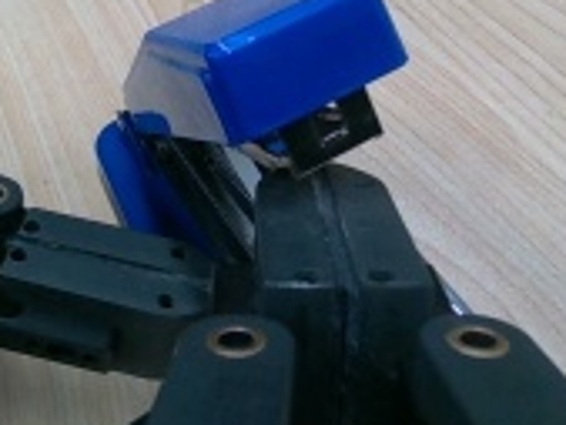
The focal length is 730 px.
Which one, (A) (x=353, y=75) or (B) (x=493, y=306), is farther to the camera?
(B) (x=493, y=306)

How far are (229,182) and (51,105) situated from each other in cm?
10.0

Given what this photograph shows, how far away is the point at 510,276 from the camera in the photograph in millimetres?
171

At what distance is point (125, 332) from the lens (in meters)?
0.13

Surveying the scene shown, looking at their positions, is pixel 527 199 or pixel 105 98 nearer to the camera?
pixel 527 199

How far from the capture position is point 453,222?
183 millimetres

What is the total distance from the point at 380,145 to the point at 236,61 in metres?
0.12

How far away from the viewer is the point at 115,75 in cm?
24.1

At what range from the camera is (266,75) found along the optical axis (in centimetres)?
9.4

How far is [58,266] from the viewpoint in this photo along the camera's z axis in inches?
5.01

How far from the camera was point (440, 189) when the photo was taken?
0.19 m

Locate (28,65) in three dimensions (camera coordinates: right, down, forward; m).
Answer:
(-0.090, -0.052, 0.252)

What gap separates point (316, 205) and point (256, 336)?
0.04 m

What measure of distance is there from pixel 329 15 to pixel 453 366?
0.05 meters

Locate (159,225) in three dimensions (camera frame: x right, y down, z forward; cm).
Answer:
(-3.1, 0.3, 18.1)

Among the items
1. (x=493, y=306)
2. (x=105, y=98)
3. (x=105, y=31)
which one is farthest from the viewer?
(x=105, y=31)

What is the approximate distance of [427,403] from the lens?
69 mm
